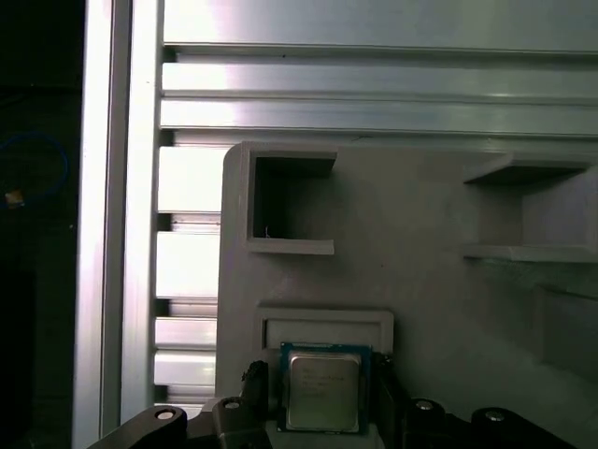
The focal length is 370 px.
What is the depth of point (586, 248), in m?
0.127
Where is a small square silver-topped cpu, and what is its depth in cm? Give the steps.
Pixel: (322, 378)
Opposite edges: (322, 430), (325, 352)
Apparent size = sqrt((325 - 322)^2 + (430 - 352)^2) = 78 px
Real size ≈ 3.2 cm
Distance from the camera = focal length * real size / apparent size = 370 * 3.2 / 78 = 15.2 cm
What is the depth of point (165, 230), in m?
0.177
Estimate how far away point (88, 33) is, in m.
0.176
